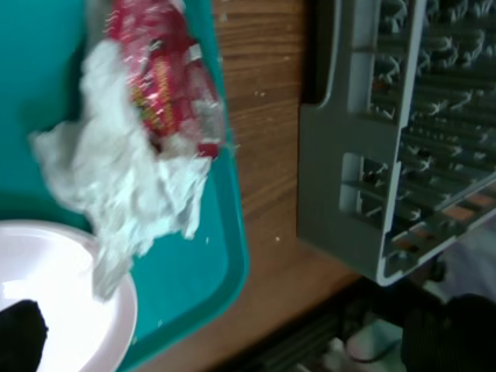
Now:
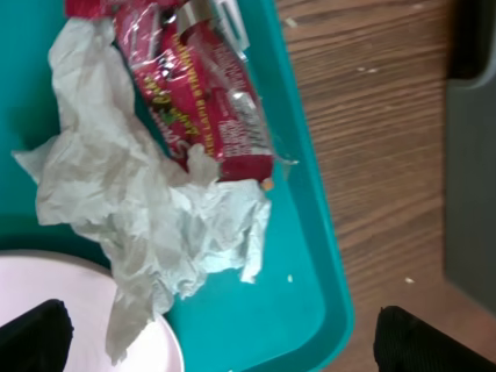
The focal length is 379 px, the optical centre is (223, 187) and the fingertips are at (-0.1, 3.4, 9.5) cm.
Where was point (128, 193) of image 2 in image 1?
[131, 165]
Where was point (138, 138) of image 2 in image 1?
[138, 127]
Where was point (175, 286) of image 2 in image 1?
[136, 246]
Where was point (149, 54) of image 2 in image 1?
[139, 71]
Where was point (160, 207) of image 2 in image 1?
[147, 177]
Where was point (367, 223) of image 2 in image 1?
[255, 197]
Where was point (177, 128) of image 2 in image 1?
[148, 122]
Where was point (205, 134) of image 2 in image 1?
[170, 127]
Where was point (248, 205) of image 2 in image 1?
[191, 179]
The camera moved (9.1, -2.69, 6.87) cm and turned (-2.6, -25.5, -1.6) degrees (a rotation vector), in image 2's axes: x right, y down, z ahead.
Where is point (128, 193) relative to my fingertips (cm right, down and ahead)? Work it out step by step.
In image 1: (131, 165)
Lens distortion: small
Corrected for the turn = (131, 165) rotated by (2.6, 25.5, 1.6) degrees = (303, 147)
Disparity in x = 303 − 128 = 175 px
Pixels from centre = 303 − 223 = 80 px
Depth = (focal length × move right − pixels from centre × move ahead) ÷ disparity = (379 × 9.1 − 80 × 6.87) ÷ 175 = (3448.9 − 549.6) ÷ 175 = 2899.3 ÷ 175 = 16.6 cm
Right of the camera = (x − centre x) × depth ÷ focal length = (128 − 223) × 16.6 ÷ 379 = -4.2 cm
Down from the camera = (y − centre y) × depth ÷ focal length = (193 − 187) × 16.6 ÷ 379 = 0.3 cm
Offset = (right, down, depth) − fingertips = (-4.2, 0.3, 16.6) − (-0.1, 3.4, 9.5) = (-4.1, -3.1, 7.1) cm
If I closed now, would that point be between the fingertips? no
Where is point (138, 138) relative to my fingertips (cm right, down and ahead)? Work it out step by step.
In image 1: (138, 127)
Lens distortion: small
Corrected for the turn = (138, 127) rotated by (2.6, 25.5, 1.6) degrees = (312, 109)
Disparity in x = 312 − 138 = 174 px
Pixels from centre = 312 − 223 = 89 px
Depth = (focal length × move right − pixels from centre × move ahead) ÷ disparity = (379 × 9.1 − 89 × 6.87) ÷ 174 = (3448.9 − 611.43) ÷ 174 = 2837.47 ÷ 174 = 16.3 cm
Right of the camera = (x − centre x) × depth ÷ focal length = (138 − 223) × 16.3 ÷ 379 = -3.7 cm
Down from the camera = (y − centre y) × depth ÷ focal length = (138 − 187) × 16.3 ÷ 379 = -2.1 cm
Offset = (right, down, depth) − fingertips = (-3.7, -2.1, 16.3) − (-0.1, 3.4, 9.5) = (-3.6, -5.5, 6.8) cm
If I closed now, would that point be between the fingertips? no
